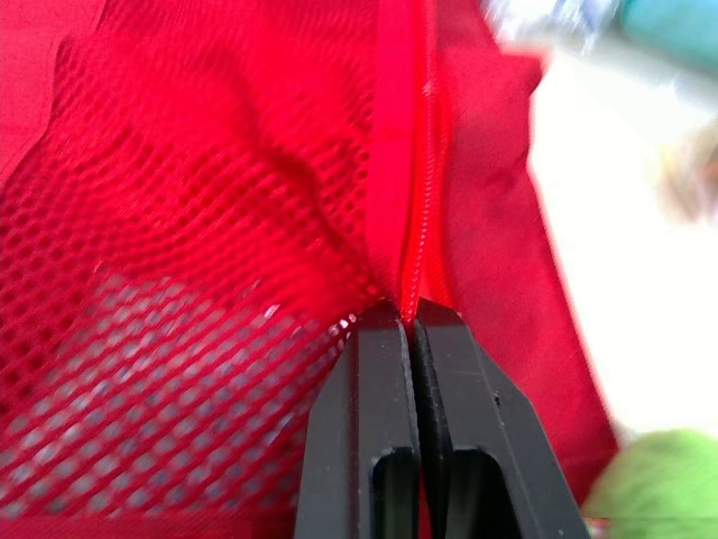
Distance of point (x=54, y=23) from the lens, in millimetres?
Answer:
140 mm.
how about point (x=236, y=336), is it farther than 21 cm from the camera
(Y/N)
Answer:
N.
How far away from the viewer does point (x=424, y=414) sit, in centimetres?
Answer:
7 cm.
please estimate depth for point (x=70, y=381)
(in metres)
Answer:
0.09 m.
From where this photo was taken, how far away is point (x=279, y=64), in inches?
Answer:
5 in.
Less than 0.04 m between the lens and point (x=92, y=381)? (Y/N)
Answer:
N.
